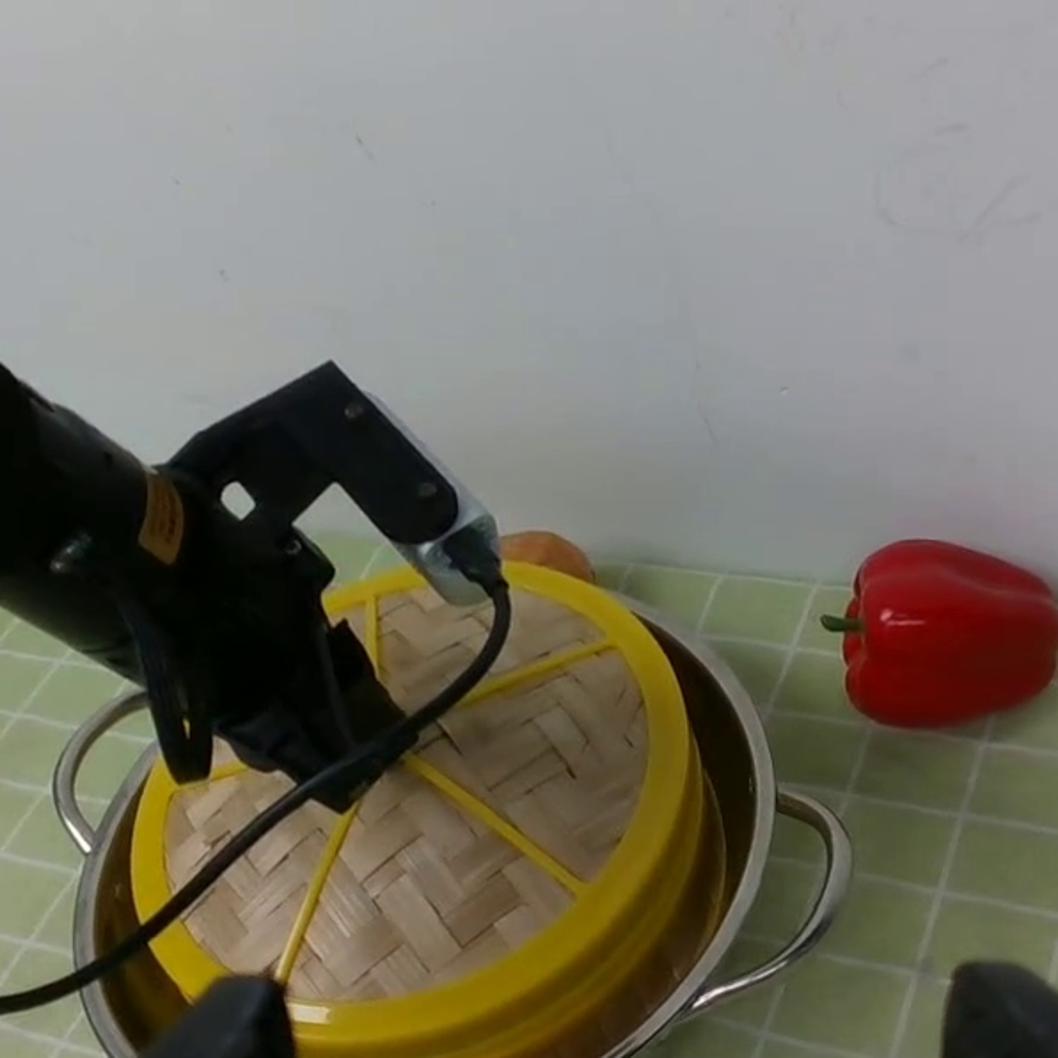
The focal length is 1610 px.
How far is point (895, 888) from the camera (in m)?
0.644
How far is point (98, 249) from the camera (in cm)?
79.9
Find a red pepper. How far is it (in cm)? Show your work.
Pixel: (952, 623)
Edge pixels: (846, 658), (1051, 594)
Size in the image = √((1051 − 846)² + (658 − 594)²) = 215 px
Real size ≈ 8.9 cm
Depth = focal length × real size / size in the image = 1610 × 8.9 / 215 = 66.6 cm
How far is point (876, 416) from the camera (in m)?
0.693
